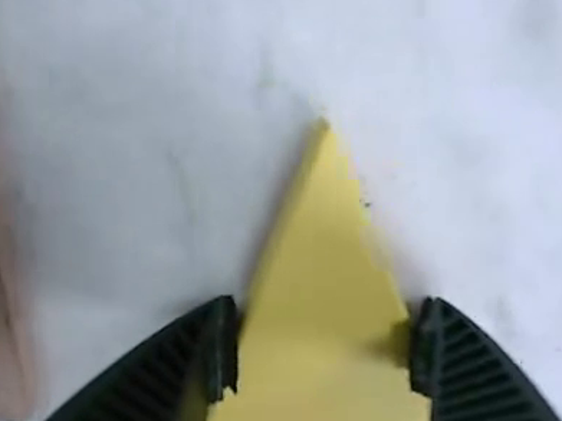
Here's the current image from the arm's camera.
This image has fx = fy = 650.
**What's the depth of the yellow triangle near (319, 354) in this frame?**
It's 4.7 inches away.

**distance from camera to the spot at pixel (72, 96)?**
Estimated at 4.2 inches.

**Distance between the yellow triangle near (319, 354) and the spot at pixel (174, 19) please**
approx 2.5 inches

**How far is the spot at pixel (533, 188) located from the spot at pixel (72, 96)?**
Roughly 3.1 inches in a straight line.

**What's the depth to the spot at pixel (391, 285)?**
Roughly 4.5 inches from the viewpoint.

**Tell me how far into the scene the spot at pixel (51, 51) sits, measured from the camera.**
Looks like 4.1 inches.

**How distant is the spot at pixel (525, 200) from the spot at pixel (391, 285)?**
Around 1.0 inches, point to point.

